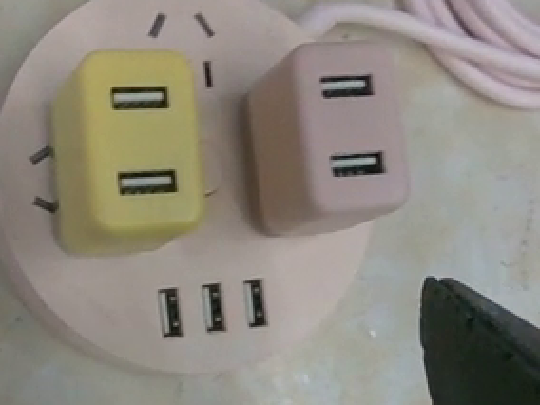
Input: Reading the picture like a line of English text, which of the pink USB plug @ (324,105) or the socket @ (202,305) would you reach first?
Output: The socket
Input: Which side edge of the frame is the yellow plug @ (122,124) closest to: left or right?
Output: Left
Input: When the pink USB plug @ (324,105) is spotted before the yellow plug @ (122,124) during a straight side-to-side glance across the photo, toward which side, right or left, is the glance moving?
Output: Left
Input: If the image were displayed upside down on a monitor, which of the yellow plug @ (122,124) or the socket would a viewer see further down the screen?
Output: The yellow plug
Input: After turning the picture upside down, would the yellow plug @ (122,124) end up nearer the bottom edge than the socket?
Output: Yes
